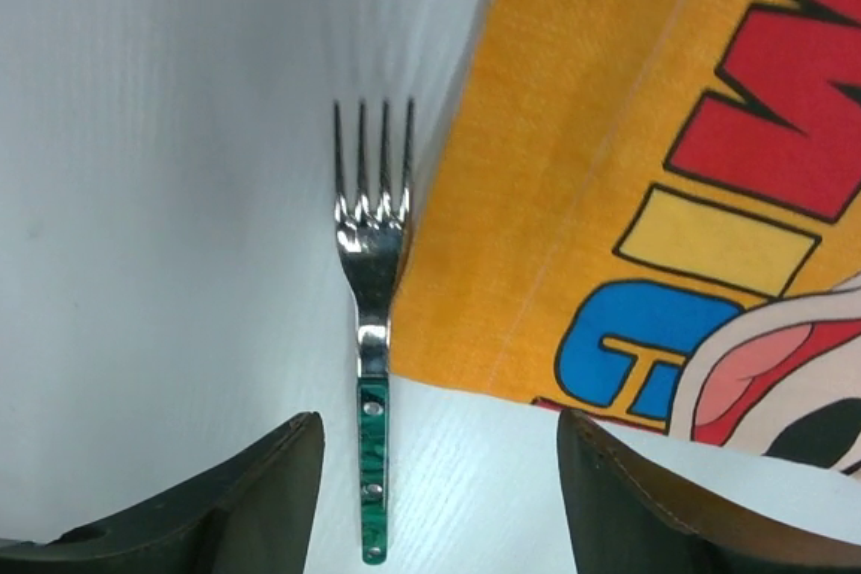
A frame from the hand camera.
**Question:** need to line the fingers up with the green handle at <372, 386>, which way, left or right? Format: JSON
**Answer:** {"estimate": "left"}

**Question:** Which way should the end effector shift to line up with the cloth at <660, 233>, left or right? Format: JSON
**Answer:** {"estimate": "right"}

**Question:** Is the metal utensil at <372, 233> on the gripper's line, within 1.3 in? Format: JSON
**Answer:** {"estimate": true}

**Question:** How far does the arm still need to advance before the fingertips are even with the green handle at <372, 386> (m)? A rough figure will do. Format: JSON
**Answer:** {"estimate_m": 0.05}

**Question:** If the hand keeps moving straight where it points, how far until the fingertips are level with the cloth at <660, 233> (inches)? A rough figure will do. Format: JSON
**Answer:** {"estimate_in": 3}

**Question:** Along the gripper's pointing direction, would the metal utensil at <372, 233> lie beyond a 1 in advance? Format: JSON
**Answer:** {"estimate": true}

